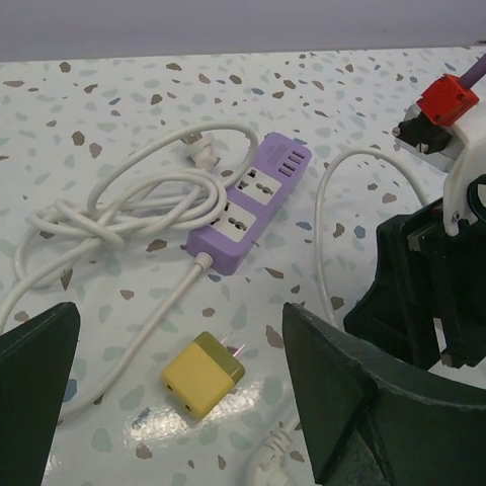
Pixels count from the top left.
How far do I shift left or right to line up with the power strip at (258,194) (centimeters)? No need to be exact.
Right by 6 cm

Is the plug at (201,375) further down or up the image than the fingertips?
Down

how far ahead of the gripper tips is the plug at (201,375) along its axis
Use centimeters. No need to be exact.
3 cm

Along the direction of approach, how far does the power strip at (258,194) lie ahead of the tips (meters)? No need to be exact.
0.18 m

